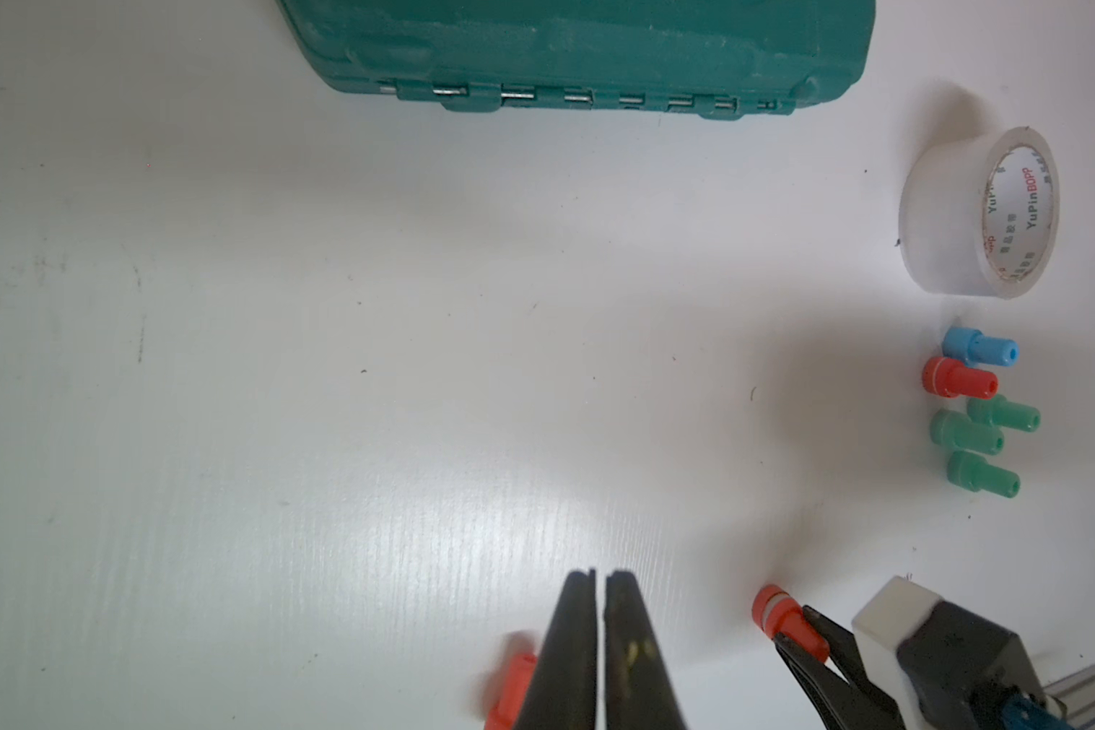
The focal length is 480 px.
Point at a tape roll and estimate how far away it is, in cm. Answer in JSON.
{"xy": [976, 220], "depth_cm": 28.5}
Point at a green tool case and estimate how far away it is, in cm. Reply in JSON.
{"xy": [471, 1], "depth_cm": 15.0}
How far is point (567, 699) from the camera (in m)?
0.064
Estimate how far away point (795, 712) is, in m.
0.323
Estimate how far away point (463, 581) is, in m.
0.220
